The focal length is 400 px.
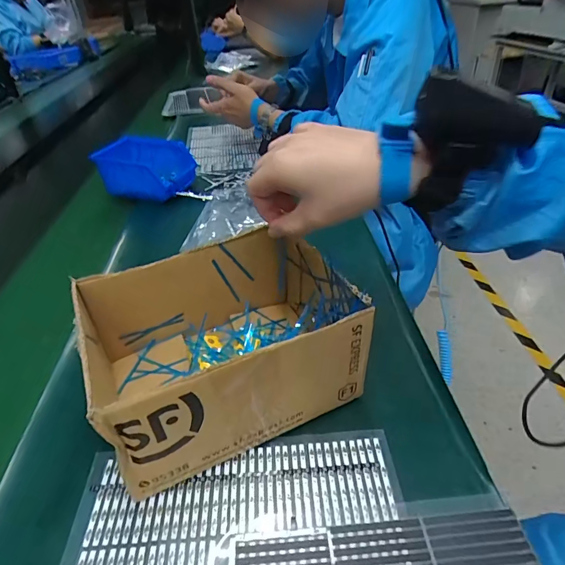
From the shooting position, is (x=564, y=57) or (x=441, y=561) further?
(x=564, y=57)

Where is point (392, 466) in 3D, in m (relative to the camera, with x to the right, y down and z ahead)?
(0.082, 0.137, 0.298)

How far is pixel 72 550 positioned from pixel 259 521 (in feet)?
0.41

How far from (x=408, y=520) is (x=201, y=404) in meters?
0.16

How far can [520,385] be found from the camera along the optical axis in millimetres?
1224

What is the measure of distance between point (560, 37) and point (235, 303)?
96.68 inches

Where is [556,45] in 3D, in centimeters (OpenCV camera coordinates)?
(137.9, -119.6, 200.8)

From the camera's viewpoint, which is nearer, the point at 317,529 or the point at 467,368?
the point at 317,529

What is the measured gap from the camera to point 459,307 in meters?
1.44

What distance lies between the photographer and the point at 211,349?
13.64 inches

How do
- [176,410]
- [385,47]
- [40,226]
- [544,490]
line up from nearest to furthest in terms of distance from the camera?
[176,410] < [385,47] < [544,490] < [40,226]

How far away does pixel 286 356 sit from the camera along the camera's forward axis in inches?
10.64

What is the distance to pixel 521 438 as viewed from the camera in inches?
42.58

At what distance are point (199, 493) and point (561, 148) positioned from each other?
13.33 inches

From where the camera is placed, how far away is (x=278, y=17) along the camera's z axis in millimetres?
853

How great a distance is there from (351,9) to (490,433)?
3.585ft

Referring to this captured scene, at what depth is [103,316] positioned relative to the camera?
1.174 feet

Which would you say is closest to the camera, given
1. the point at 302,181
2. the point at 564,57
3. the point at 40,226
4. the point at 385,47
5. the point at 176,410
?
the point at 176,410

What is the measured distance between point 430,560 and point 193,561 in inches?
5.88

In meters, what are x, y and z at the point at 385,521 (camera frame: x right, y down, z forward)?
(0.069, 0.160, 0.267)

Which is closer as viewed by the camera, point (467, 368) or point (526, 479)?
point (526, 479)

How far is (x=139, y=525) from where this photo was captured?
273mm

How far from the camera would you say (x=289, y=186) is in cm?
29.3
